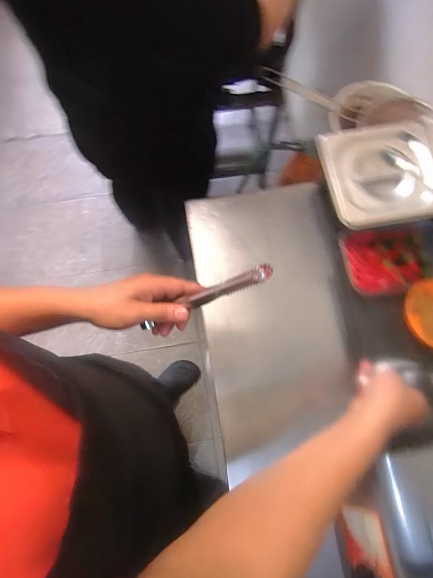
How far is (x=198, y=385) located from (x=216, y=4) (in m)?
1.25

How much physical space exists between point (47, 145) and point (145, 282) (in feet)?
6.25

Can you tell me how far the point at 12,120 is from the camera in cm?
197.9

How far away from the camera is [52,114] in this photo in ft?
6.18

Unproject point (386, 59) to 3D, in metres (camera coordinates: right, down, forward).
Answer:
(0.614, -0.826, 1.166)

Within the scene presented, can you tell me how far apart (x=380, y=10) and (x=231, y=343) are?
3.874ft

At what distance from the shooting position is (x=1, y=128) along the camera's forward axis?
6.547 feet

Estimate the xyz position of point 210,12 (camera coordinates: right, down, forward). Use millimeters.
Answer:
(-10, -485, 568)

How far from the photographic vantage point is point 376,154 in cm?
53.9

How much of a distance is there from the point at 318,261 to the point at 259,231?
0.405 ft

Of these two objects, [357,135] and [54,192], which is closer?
[357,135]

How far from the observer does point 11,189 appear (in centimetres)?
181.3

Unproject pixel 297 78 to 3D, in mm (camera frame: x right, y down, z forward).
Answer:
(337, -876, 1344)

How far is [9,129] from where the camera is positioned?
1.97m

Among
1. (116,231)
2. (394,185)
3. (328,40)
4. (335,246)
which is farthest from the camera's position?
(116,231)

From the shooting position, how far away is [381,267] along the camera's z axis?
0.55 m

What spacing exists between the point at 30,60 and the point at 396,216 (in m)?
2.46

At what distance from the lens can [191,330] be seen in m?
1.48

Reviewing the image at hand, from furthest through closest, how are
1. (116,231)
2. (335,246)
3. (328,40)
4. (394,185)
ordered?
(116,231)
(328,40)
(335,246)
(394,185)

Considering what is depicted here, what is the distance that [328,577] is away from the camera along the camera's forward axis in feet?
1.58

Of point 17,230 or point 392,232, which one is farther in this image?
point 17,230

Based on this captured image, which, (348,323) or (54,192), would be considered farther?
(54,192)

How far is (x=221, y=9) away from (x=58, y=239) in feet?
4.70
